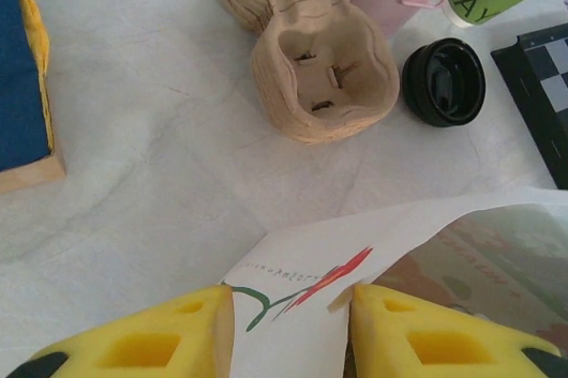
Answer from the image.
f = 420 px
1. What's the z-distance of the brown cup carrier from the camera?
0.375 metres.
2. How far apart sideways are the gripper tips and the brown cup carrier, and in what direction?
Right: 0.032 metres.
